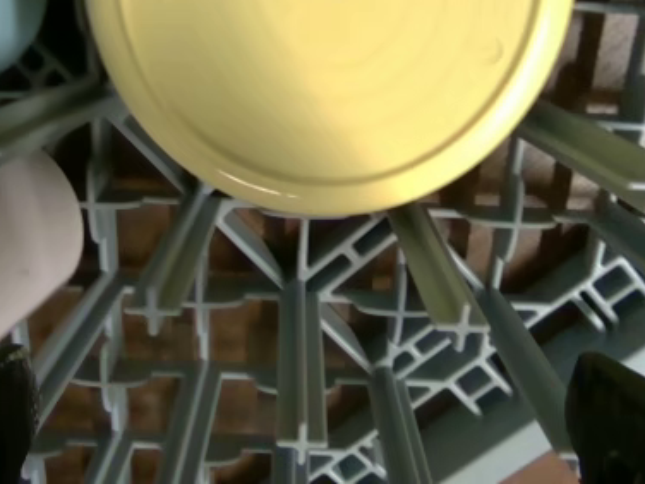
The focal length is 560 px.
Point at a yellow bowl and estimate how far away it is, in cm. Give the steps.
Location: (328, 2)
Edge pixels: (96, 41), (560, 41)
Span in pixels = 560 - 96 = 464 px
Actual span ≈ 9.4 cm
Depth = focal length × actual span / span in pixels = 560 × 9.4 / 464 = 11.3 cm
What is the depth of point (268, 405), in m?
0.243
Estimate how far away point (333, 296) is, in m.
0.216
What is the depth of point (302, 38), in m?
0.111
